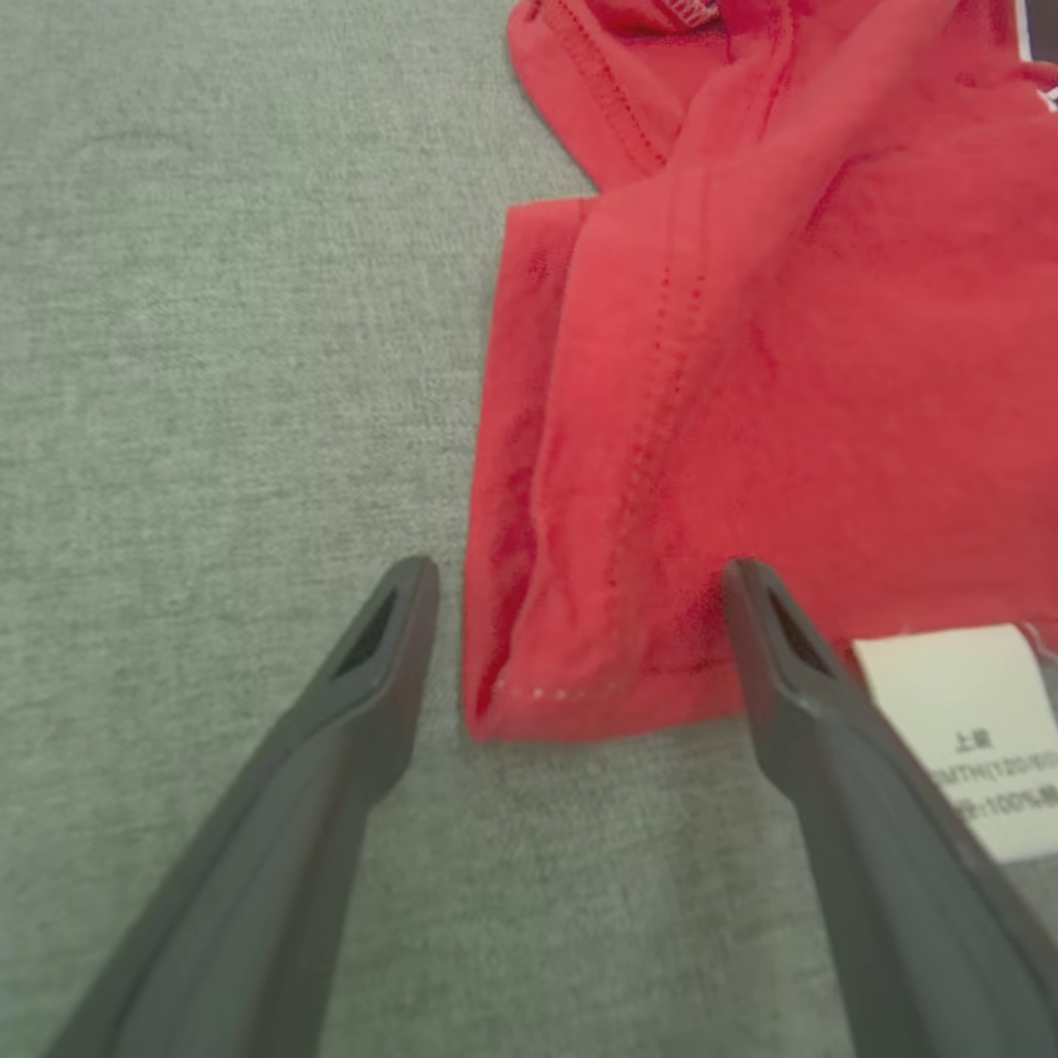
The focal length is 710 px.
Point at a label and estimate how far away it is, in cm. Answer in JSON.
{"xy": [955, 681], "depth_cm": 10.1}
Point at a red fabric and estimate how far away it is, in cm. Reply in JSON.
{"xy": [982, 350], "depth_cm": 13.2}
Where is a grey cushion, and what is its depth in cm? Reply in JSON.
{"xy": [55, 252], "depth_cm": 11.7}
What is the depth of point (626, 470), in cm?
9.2
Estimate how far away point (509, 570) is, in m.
0.104
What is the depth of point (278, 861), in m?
0.063
